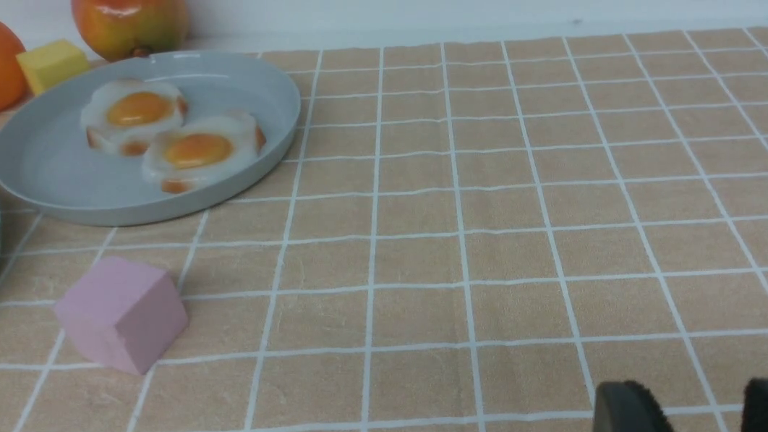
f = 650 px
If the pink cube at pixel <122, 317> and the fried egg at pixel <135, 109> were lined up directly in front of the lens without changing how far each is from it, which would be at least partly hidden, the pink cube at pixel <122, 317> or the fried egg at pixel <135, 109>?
the fried egg
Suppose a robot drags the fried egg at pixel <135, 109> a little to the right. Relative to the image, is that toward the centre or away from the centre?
toward the centre
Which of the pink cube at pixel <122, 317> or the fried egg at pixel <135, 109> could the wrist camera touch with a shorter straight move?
the pink cube
